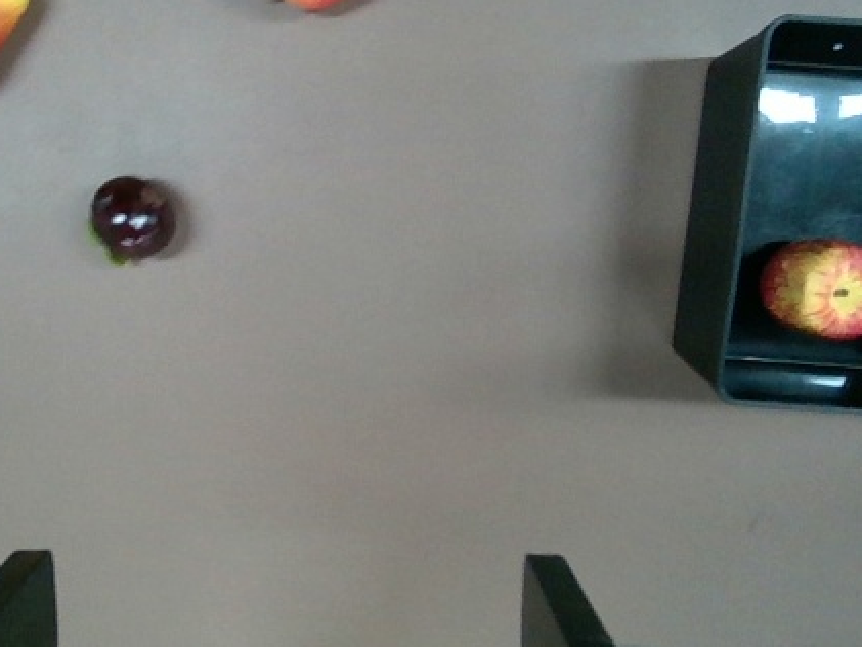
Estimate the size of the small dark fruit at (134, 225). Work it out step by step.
Actual size ≈ 5.8 cm
Opposite edges: (118, 177), (145, 257)
Apparent size = √((145 − 118)² + (257 − 177)²) = 84 px
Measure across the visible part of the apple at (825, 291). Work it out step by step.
Actual size ≈ 6.5 cm
Opposite edges: (819, 335), (833, 240)
Apparent size = √((833 − 819)² + (335 − 240)²) = 96 px
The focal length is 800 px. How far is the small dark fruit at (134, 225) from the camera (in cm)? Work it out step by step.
Distance from the camera = focal length × actual size ÷ apparent size = 800 × 5.8 ÷ 84 = 55.2 cm
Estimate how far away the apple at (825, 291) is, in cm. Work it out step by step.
Distance from the camera = focal length × actual size ÷ apparent size = 800 × 6.5 ÷ 96 = 54.2 cm
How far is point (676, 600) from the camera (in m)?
0.634
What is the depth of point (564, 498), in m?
0.625
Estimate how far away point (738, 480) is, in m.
0.619
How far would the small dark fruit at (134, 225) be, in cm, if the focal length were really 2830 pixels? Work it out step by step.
Distance from the camera = focal length × actual size ÷ apparent size = 2830 × 5.8 ÷ 84 = 195.4 cm
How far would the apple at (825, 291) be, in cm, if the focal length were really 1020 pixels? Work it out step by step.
Distance from the camera = focal length × actual size ÷ apparent size = 1020 × 6.5 ÷ 96 = 69.1 cm
